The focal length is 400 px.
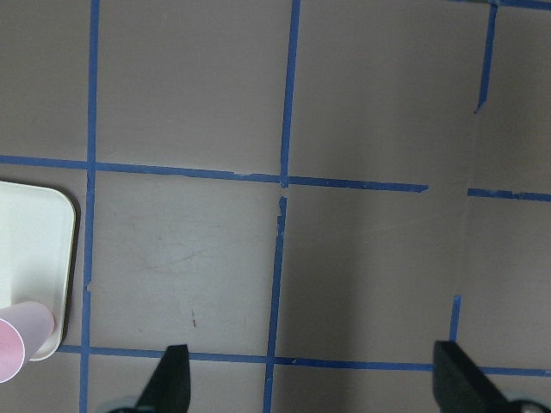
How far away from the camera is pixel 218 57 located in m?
0.49

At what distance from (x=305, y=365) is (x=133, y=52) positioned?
17.91 inches

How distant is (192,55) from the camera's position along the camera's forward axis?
489 millimetres

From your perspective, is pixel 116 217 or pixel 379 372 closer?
pixel 116 217

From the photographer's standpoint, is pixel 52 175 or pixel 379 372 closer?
pixel 52 175

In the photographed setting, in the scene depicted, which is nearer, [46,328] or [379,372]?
[46,328]

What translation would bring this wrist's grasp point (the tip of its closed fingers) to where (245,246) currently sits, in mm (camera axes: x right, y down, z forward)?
(-54, -8, 354)

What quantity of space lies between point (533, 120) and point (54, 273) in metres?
0.64

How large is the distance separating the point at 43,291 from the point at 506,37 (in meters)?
0.67

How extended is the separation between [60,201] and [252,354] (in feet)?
1.03

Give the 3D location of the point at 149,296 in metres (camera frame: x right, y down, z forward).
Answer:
(-0.166, 0.114, 0.516)

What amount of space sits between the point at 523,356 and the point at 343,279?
273mm

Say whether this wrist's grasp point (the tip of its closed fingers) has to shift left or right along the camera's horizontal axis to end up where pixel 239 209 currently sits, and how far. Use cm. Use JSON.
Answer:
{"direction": "left", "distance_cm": 6.1}

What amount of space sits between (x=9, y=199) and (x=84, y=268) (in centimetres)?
12.5

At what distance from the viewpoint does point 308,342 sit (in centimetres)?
52.9

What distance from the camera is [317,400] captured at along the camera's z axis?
537mm

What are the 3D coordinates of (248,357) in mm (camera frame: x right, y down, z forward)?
(-39, 198, 528)

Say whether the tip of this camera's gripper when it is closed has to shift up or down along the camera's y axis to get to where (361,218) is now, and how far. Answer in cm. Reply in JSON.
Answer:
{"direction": "up", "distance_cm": 4.3}

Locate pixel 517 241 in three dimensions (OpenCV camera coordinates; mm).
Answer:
(317, 44, 526)

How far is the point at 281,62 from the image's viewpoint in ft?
1.62

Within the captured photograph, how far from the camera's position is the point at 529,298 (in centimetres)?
53.5

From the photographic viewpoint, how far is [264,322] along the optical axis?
1.720ft

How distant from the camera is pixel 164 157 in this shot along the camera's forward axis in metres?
0.50

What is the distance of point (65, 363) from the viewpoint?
520mm

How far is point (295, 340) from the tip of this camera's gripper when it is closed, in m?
0.39
